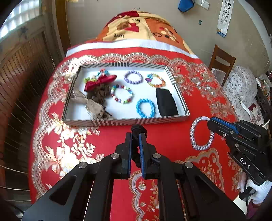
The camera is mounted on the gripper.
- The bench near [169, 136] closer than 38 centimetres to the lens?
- yes
